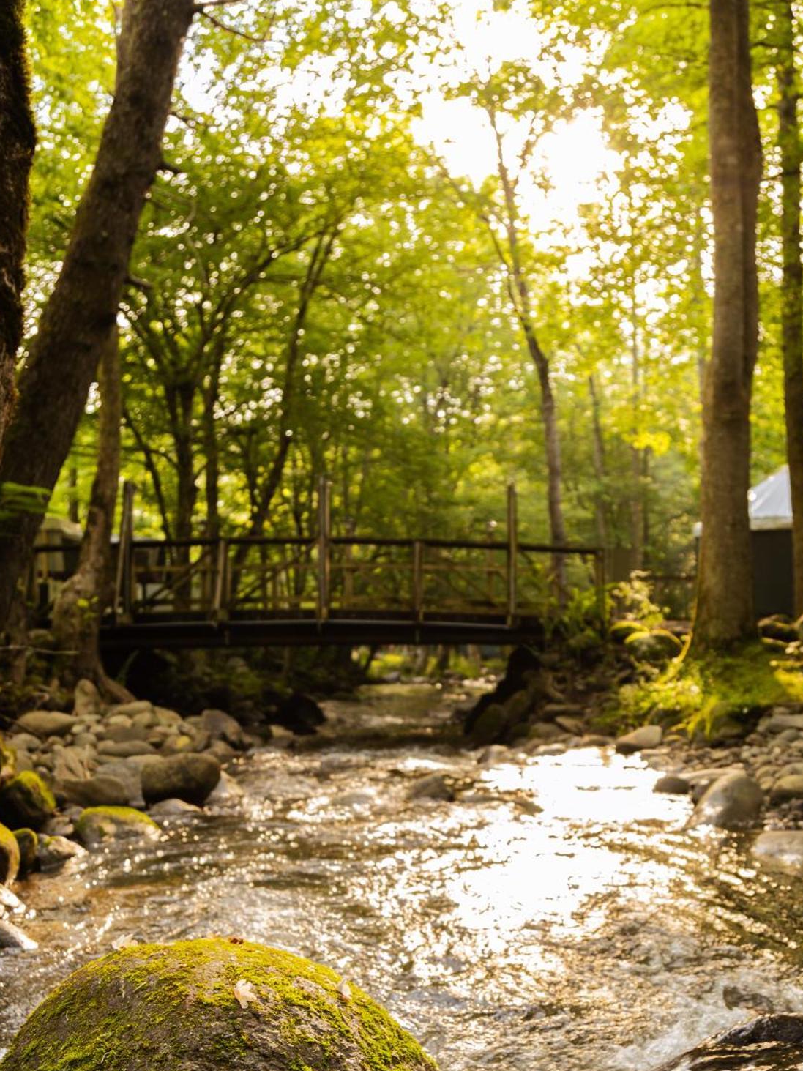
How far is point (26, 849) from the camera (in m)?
7.168
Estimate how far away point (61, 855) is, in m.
7.504
